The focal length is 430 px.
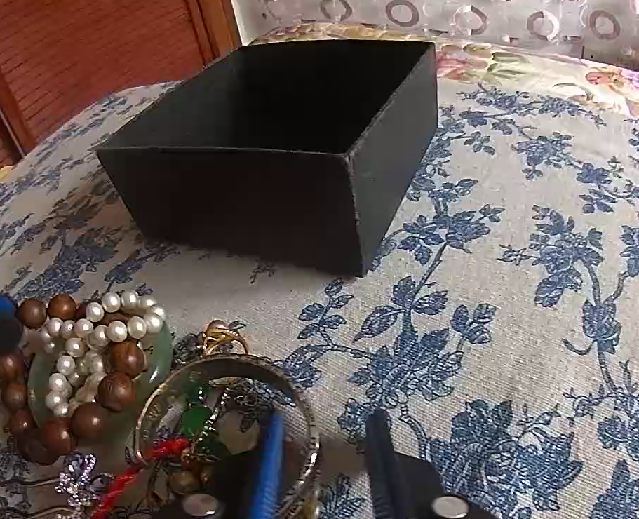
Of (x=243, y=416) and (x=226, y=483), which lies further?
(x=243, y=416)

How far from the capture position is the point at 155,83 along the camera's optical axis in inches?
44.20

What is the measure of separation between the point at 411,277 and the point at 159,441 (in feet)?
0.37

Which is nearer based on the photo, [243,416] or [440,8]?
[243,416]

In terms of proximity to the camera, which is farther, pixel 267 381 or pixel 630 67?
pixel 630 67

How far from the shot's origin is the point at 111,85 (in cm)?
98.2

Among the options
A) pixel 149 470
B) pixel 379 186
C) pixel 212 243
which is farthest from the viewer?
pixel 212 243

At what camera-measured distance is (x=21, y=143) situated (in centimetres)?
77.4

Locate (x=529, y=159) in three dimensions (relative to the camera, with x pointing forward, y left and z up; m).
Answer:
(0.215, -0.115, 0.058)

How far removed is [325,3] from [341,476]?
7.417 feet

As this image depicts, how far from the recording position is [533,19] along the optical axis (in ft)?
5.12

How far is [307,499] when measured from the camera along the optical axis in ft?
0.36

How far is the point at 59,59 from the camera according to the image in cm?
81.4

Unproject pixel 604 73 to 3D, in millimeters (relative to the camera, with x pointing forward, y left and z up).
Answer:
(953, -798, 561)

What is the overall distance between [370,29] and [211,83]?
1.26 meters

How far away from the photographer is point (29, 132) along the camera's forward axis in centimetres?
78.8

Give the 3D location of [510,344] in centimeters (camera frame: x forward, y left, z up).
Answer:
(13.9, -6.7, -2.8)

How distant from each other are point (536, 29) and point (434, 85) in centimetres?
192.2

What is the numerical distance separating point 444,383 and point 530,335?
0.04 metres

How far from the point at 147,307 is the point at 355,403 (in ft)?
0.29

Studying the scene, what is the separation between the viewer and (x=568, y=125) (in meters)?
0.24

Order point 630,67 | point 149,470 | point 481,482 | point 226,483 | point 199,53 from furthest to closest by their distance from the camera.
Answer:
1. point 630,67
2. point 199,53
3. point 149,470
4. point 481,482
5. point 226,483

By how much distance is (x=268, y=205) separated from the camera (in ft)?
0.53
